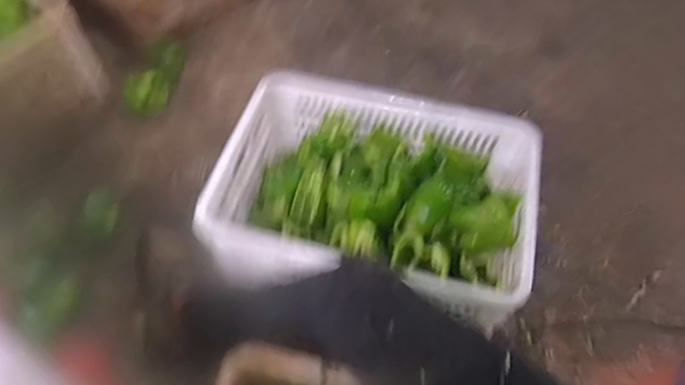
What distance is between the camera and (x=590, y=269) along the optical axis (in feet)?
3.557

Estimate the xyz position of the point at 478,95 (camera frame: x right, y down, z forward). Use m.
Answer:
(0.411, -0.293, 1.443)

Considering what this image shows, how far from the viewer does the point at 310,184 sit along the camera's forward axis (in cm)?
93.2

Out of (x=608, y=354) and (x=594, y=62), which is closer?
(x=608, y=354)

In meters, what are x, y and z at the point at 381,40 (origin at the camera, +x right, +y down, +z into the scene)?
(0.121, -0.471, 1.474)

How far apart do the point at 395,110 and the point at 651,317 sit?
0.693m

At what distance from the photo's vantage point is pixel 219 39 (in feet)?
4.754

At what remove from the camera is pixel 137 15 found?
137.9cm

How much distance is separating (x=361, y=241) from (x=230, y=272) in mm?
239

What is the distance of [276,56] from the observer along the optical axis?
1462 millimetres

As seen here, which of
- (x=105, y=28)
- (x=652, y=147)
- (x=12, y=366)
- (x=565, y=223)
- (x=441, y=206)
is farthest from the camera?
(x=105, y=28)

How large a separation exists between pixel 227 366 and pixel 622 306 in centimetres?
87.4

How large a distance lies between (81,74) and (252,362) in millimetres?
882

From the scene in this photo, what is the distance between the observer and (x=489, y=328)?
0.716 m

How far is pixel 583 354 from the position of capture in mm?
974

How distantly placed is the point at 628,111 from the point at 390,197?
0.720 m

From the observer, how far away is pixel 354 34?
4.835ft

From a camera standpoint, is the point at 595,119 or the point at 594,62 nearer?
the point at 594,62

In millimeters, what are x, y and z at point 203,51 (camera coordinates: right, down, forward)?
(-413, -420, 1417)

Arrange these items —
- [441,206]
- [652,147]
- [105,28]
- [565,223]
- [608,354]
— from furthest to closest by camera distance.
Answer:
[105,28] → [652,147] → [565,223] → [608,354] → [441,206]

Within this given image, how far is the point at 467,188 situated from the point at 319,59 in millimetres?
773

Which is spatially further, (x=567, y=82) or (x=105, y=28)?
(x=105, y=28)

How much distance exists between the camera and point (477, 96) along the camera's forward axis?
1444mm
